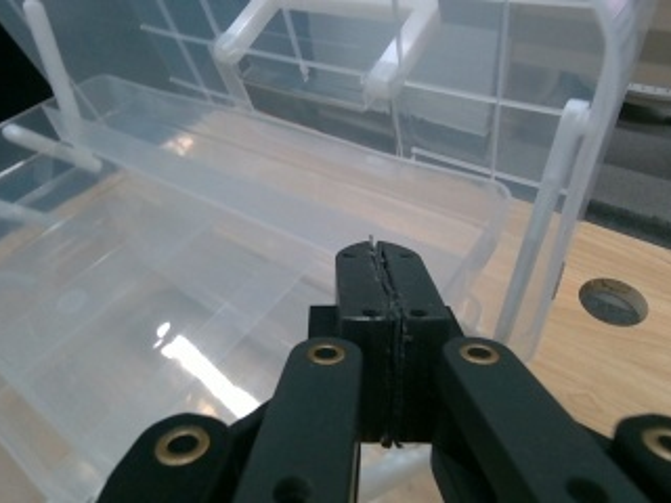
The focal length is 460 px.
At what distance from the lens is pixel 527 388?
0.206 feet

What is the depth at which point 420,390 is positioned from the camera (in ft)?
0.276

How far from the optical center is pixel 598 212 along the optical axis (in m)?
1.295

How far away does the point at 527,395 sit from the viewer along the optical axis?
6.2cm

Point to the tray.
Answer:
(237, 239)

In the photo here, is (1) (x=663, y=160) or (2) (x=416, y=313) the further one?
(1) (x=663, y=160)

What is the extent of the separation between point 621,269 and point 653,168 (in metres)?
1.288

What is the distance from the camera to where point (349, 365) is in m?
0.069

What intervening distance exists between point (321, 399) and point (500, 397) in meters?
0.024

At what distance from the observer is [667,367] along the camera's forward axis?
1.047ft

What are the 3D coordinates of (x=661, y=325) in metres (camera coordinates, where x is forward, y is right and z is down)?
(0.343, 0.247, 0.056)

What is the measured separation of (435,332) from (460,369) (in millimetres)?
15

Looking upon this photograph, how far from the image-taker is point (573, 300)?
0.368m

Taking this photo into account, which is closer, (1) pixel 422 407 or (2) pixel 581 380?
(1) pixel 422 407

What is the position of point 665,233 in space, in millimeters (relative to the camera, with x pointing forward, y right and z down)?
(1211, 884, -48)

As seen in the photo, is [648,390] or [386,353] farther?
[648,390]

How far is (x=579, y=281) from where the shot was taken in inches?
14.98
